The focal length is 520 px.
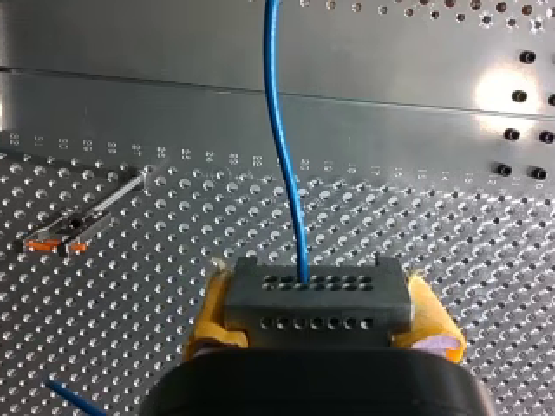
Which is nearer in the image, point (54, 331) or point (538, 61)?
point (538, 61)

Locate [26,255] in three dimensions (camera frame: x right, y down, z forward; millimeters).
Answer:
(-221, 42, 477)

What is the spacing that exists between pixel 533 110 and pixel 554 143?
1.34 inches

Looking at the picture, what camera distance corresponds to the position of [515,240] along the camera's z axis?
44.9cm

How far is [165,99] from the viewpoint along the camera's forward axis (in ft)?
1.414

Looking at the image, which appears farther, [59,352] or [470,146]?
[59,352]

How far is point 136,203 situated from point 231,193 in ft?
0.274

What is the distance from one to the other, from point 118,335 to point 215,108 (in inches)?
9.11

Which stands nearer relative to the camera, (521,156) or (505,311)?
(521,156)

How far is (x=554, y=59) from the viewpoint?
0.405 m

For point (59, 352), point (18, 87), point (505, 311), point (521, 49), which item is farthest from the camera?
point (59, 352)

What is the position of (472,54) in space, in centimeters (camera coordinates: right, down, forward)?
(15.4, -12.1, 40.8)

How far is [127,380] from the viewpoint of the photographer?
508 mm

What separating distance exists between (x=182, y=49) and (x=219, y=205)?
12.9 cm

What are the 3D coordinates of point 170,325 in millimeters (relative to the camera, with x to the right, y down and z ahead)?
(-99, 109, 489)

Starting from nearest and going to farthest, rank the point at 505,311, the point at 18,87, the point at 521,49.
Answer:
the point at 521,49, the point at 18,87, the point at 505,311

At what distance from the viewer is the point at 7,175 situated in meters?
0.456

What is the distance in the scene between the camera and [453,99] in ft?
1.371

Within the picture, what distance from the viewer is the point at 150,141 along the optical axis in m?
0.441

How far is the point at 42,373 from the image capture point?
0.511 metres

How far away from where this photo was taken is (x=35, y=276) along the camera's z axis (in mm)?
481

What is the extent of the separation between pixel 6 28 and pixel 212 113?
168 millimetres

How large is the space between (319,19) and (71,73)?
20.2cm
